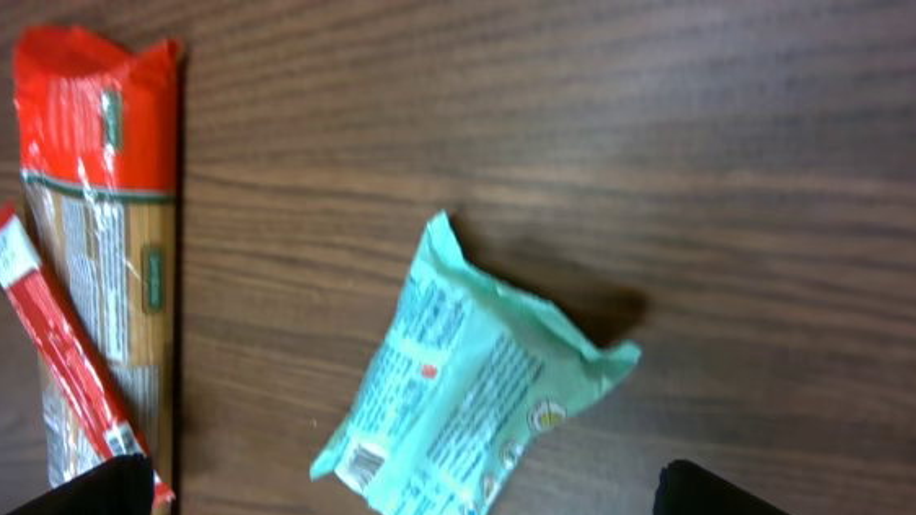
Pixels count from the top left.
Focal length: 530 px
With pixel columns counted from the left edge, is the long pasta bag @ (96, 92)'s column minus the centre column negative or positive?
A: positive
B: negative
B
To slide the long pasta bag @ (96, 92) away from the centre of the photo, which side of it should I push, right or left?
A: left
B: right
B
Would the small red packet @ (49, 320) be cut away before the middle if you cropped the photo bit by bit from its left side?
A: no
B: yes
B
